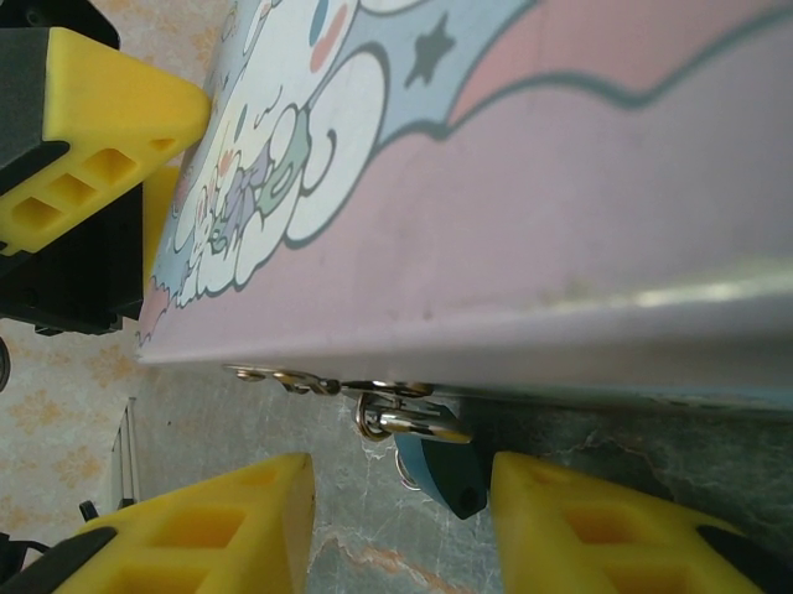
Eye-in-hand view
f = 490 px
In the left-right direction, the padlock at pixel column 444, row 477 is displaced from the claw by 0.9 cm right.
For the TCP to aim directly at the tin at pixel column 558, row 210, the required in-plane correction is 0.9 cm right and 6.4 cm up.
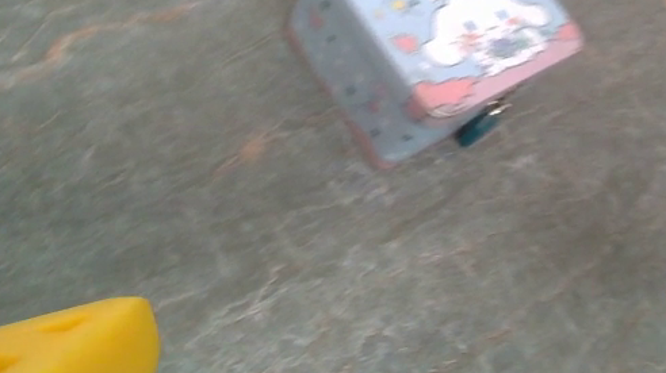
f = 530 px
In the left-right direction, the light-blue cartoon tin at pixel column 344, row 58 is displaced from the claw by 4.5 cm left.
